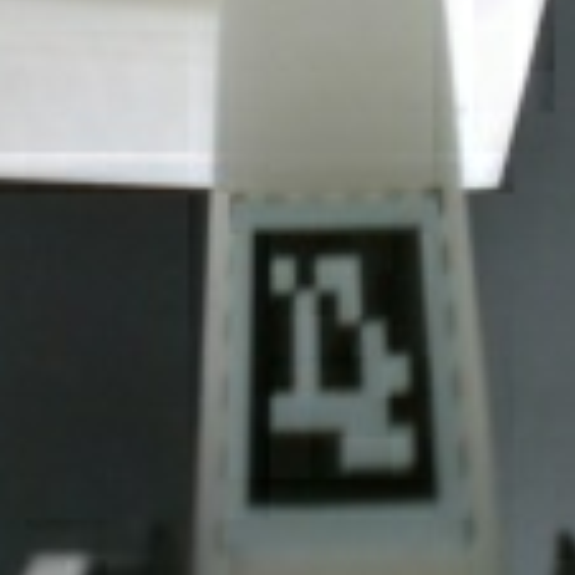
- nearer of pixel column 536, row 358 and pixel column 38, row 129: pixel column 38, row 129
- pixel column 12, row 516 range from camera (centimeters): 27.6
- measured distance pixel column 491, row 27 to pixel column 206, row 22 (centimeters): 5.7
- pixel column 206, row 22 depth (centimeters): 15.3
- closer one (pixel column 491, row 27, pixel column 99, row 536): pixel column 491, row 27
